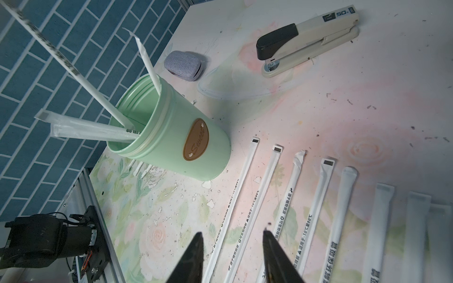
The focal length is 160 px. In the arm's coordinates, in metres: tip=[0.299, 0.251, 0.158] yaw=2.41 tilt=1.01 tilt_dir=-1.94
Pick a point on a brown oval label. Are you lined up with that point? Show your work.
Brown oval label: at (195, 139)
Where the gripper would land if it went straight down: (284, 233)
Error right in the picture ~ -0.083 m
Error up in the picture ~ 0.107 m
Picture right, in the arm's axes = (cos(yaw), sin(yaw)) = (cos(2.41), sin(2.41)) = (-0.744, 0.668)
Picture up, in the arm's axes = (-sin(yaw), cos(yaw)) = (-0.668, -0.744)
Move = error right * picture right + error up * picture up = -0.083 * (-0.744, 0.668) + 0.107 * (-0.668, -0.744) = (-0.010, -0.135) m
Target = tip + move = (0.299, 0.251) + (-0.010, -0.135) = (0.289, 0.116) m
Distance to move = sqrt((-0.010)**2 + (-0.135)**2) = 0.135 m
Lined up (within 0.02 m)? 0.135 >= 0.02, so no
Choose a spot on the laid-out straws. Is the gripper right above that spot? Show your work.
Laid-out straws: at (344, 196)
Where the gripper would land if it went straight down: (284, 233)
Error right in the picture ~ 0.076 m
Error up in the picture ~ 0.039 m
Picture right, in the arm's axes = (cos(yaw), sin(yaw)) = (cos(2.41), sin(2.41)) = (-0.744, 0.668)
Picture up, in the arm's axes = (-sin(yaw), cos(yaw)) = (-0.668, -0.744)
Move = error right * picture right + error up * picture up = 0.076 * (-0.744, 0.668) + 0.039 * (-0.668, -0.744) = (-0.083, 0.022) m
Target = tip + move = (0.299, 0.251) + (-0.083, 0.022) = (0.216, 0.273) m
Distance to move = sqrt((-0.083)**2 + 0.022**2) = 0.086 m
Lined up (within 0.02 m)? 0.086 >= 0.02, so no
